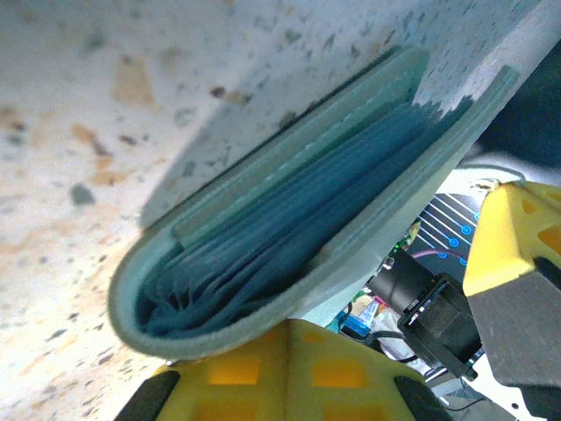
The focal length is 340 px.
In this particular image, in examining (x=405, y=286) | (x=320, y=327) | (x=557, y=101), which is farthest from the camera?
(x=557, y=101)

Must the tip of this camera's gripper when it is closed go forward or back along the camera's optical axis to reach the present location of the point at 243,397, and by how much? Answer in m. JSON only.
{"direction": "back", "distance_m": 0.035}

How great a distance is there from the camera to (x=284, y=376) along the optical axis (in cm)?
6.2

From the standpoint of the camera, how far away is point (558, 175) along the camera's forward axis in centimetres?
53.2

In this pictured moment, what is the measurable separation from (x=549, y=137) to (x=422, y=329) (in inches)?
15.53

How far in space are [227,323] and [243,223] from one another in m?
0.02

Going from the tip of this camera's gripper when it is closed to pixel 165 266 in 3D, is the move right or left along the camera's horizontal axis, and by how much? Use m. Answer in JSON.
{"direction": "left", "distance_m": 0.023}

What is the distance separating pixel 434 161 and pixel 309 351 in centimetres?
5.2

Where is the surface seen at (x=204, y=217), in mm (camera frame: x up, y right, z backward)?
(-1, -14, -62)

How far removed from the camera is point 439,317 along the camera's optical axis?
1.155 feet

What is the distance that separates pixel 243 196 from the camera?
6.4 cm

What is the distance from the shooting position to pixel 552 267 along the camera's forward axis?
0.10 metres

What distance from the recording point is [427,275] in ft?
1.25

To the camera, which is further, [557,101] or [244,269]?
[557,101]

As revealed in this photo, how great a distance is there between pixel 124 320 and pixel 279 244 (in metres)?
0.03

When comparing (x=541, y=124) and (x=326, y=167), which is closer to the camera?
(x=326, y=167)

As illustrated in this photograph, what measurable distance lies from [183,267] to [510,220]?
4.52 inches

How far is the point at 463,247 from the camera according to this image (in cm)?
63.6

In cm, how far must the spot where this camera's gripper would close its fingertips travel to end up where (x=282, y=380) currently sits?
3.2

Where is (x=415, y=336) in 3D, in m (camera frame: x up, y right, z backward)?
(-0.133, 0.142, -0.357)

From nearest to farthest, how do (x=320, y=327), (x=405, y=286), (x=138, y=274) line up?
(x=138, y=274), (x=320, y=327), (x=405, y=286)

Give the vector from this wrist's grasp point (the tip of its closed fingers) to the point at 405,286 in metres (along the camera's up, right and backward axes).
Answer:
(-0.050, 0.138, -0.285)

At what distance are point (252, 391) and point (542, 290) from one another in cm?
9.2

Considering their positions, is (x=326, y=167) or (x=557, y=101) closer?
(x=326, y=167)

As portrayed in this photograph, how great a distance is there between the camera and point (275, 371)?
0.06 m

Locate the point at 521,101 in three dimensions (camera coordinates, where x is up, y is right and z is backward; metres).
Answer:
(0.169, 0.374, -0.525)

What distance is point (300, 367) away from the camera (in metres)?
0.07
